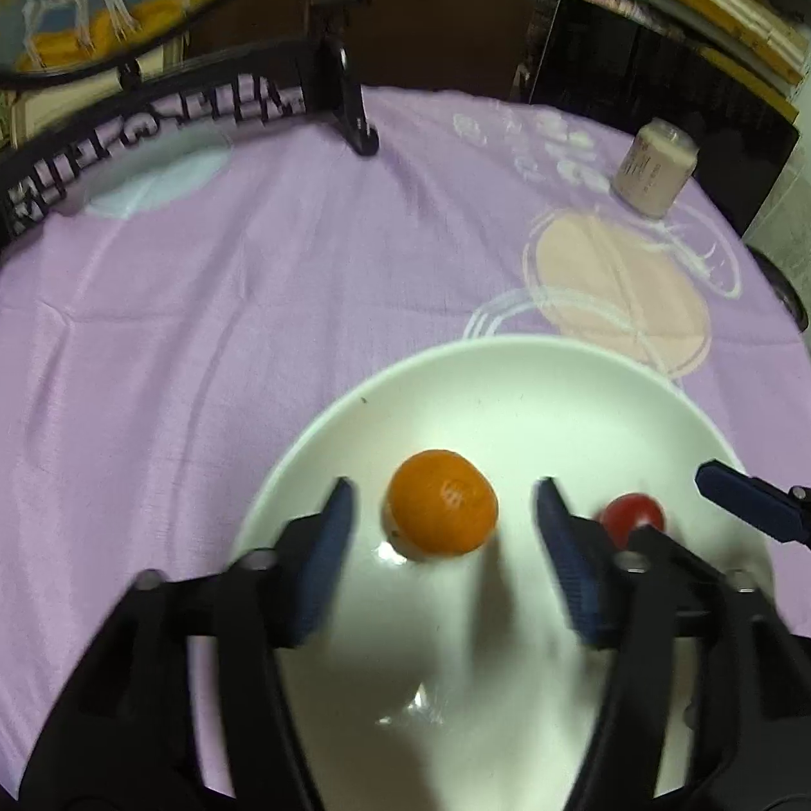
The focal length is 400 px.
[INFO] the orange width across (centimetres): 3.9
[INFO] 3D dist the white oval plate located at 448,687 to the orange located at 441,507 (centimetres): 8.1
